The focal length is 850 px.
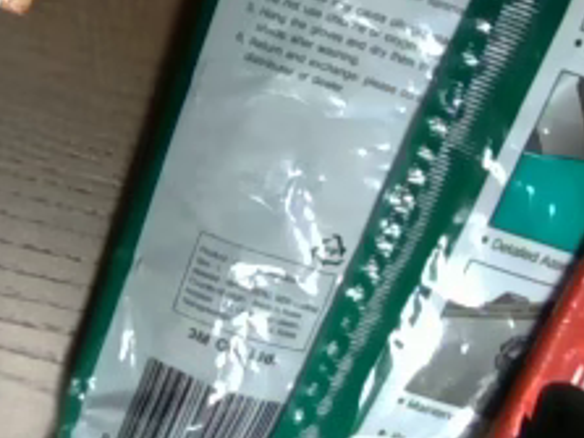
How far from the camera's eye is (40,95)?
7.81 inches

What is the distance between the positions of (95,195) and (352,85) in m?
0.071

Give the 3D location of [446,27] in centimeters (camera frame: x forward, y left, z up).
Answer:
(18.8, -3.3, 4.2)

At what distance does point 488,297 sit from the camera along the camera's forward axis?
214mm

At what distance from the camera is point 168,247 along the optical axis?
0.204 metres

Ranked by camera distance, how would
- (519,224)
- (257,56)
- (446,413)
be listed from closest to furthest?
(257,56), (519,224), (446,413)

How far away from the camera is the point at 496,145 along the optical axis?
199 mm

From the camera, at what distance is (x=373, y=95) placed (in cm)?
19.2

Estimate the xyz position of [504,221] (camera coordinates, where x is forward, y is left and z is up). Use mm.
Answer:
(206, -48, 0)

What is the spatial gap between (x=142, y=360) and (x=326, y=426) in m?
0.050

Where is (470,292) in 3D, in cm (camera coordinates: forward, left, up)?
(21.3, -4.1, -1.7)

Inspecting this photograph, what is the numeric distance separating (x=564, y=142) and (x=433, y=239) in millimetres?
36

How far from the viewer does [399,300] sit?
0.213m

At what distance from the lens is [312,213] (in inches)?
7.96

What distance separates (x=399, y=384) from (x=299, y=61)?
0.086m

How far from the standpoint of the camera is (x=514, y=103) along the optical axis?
19.6 cm

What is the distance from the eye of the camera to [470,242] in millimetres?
208

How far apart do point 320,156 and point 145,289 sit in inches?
2.13

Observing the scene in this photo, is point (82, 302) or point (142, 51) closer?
point (142, 51)

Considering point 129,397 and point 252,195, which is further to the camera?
point 129,397

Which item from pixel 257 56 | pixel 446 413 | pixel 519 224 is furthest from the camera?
pixel 446 413

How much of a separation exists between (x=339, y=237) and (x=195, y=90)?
0.159 ft

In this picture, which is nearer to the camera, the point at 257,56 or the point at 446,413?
the point at 257,56
